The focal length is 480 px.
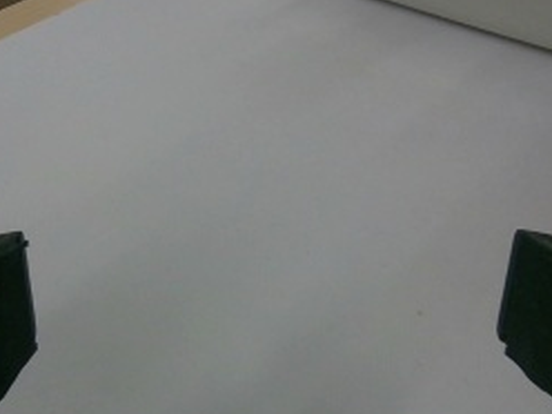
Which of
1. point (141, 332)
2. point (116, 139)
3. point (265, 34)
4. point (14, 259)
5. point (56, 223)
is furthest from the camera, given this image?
point (265, 34)

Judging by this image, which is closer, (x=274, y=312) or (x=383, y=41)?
(x=274, y=312)

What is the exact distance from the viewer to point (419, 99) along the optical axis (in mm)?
311

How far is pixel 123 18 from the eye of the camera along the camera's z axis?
380 mm

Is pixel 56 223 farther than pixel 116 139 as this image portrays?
No

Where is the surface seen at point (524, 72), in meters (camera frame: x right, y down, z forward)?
(0.160, -0.087, 0.331)

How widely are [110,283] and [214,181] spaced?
0.079 m

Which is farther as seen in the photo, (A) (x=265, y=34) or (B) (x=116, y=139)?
(A) (x=265, y=34)

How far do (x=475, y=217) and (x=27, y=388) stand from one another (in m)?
0.215

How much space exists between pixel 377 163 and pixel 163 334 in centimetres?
14.6

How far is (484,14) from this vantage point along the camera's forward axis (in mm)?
347

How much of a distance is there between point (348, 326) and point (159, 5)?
0.317m

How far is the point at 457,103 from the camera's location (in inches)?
12.10

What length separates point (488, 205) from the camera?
0.250m

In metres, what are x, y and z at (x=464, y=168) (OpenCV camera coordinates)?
(0.099, -0.021, 0.269)

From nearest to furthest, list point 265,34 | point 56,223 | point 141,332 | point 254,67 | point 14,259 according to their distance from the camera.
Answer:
1. point 14,259
2. point 141,332
3. point 56,223
4. point 254,67
5. point 265,34

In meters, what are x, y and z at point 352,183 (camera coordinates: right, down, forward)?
(0.039, -0.012, 0.259)

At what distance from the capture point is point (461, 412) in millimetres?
181

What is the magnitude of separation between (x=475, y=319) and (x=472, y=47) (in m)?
0.219

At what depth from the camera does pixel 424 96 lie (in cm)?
31.2

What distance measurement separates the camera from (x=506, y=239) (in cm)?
23.6

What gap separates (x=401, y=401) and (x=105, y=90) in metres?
0.256

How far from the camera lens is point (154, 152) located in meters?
0.273
